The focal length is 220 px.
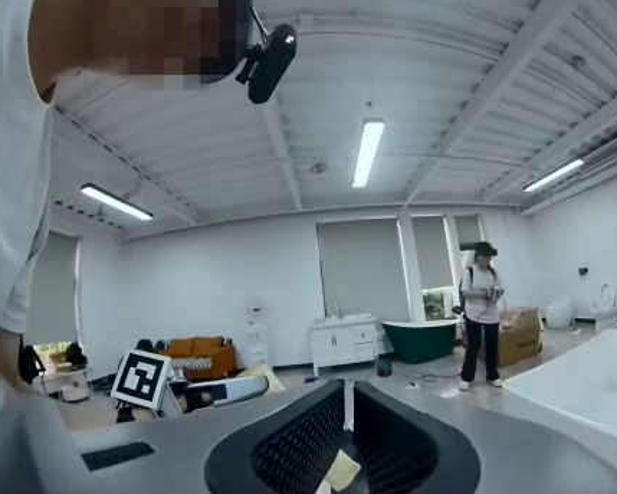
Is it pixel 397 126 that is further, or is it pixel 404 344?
pixel 404 344

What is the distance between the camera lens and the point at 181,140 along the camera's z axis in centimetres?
217.2

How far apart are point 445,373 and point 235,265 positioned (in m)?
3.671

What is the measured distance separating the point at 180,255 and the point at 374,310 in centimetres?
372.1

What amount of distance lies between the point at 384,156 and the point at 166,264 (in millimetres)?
4174

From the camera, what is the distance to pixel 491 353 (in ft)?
5.192

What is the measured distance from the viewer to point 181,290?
3.798 m

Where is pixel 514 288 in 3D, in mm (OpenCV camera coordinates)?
(4121, 750, 3143)

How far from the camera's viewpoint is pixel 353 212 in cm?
391.5

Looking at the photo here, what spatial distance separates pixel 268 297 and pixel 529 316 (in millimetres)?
3956

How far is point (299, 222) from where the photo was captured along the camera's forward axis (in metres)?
3.934

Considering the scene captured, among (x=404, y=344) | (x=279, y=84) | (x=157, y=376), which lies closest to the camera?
(x=157, y=376)

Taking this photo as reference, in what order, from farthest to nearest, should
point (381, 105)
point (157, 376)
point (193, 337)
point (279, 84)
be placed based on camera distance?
1. point (193, 337)
2. point (381, 105)
3. point (279, 84)
4. point (157, 376)

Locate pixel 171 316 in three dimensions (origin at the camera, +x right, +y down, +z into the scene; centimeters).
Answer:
(-257.6, 120.2, 370.0)

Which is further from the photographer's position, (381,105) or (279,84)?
(381,105)

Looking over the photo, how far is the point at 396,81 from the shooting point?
1.588 meters

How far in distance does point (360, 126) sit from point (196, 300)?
3.735m

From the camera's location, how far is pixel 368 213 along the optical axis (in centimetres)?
389.9

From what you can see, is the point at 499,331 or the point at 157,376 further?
the point at 499,331

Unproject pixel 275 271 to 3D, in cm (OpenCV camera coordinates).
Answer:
(-57.6, 41.6, 376.2)

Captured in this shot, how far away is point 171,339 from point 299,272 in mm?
2710

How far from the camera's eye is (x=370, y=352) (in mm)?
2880

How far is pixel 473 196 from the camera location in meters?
3.505
